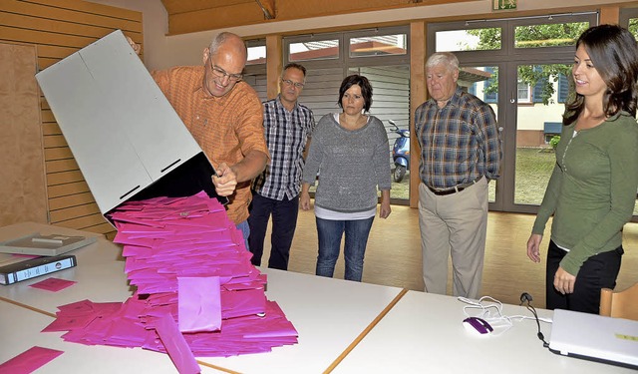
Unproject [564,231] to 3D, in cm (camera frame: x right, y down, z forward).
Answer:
(102, 19, 211)

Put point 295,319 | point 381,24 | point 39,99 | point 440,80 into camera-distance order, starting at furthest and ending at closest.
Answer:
point 381,24
point 39,99
point 440,80
point 295,319

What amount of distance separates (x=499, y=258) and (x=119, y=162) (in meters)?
4.44

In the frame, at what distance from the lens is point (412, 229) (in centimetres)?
662

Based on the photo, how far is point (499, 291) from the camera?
4133 millimetres

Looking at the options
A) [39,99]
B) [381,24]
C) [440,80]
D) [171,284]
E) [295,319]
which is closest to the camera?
[171,284]

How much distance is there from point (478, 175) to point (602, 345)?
1.86 m

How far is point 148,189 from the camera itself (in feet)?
5.76

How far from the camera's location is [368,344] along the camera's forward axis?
1472mm

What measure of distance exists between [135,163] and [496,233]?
556 cm

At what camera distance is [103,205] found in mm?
1499

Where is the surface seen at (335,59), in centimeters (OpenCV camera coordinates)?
(29, -223, 884)

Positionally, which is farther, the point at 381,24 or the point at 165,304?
the point at 381,24

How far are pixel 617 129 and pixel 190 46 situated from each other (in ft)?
29.9

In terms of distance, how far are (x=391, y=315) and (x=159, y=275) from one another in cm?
76

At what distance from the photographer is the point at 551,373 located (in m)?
1.30

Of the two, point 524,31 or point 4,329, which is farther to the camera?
point 524,31

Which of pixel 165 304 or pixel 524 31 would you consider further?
pixel 524 31

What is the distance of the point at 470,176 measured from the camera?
3111 mm

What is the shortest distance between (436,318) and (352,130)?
6.49ft

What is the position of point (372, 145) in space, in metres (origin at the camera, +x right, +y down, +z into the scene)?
(0.36, -0.29, 3.45)

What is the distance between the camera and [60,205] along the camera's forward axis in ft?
22.6

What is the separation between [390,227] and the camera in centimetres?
674
